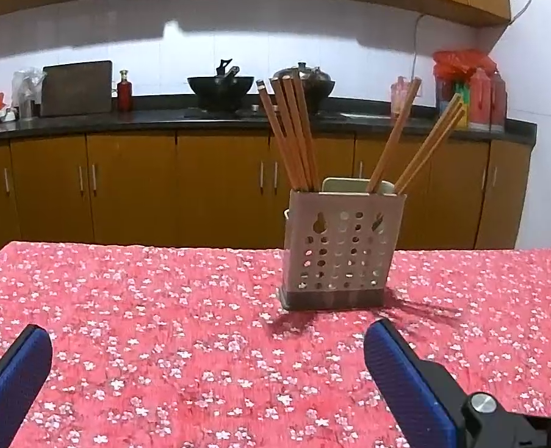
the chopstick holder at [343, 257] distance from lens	42.9 centimeters
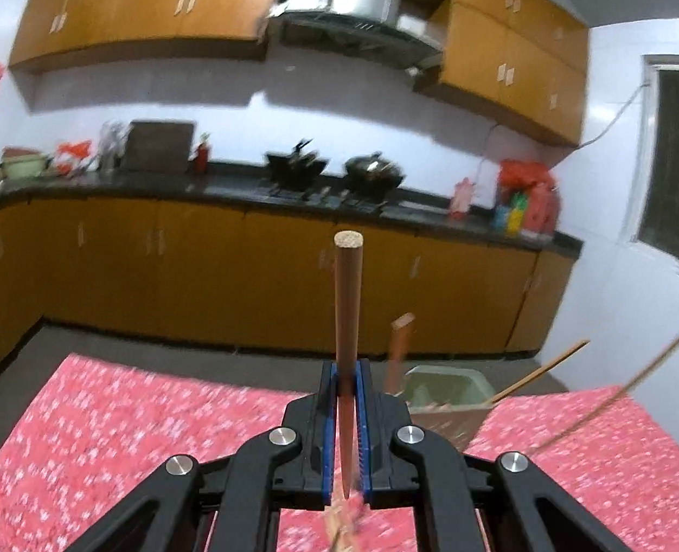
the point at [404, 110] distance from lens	181.8 centimeters
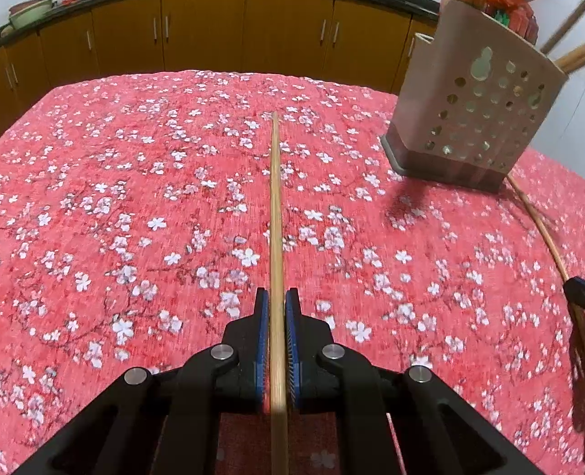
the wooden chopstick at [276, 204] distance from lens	16.4 centimeters
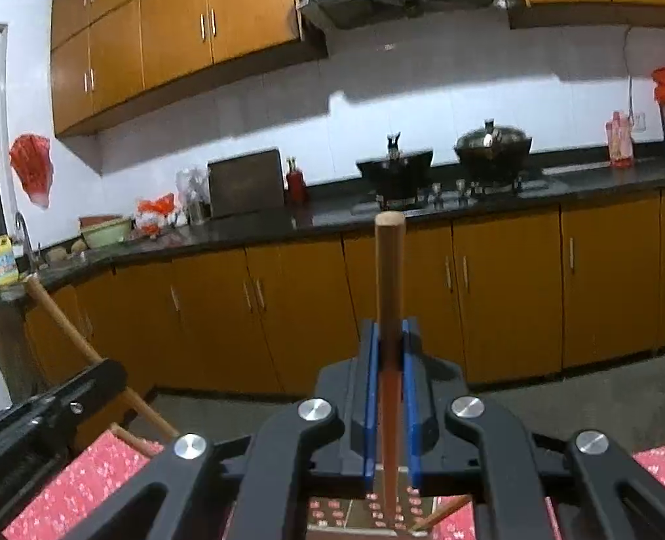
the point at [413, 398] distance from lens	8.6 centimeters
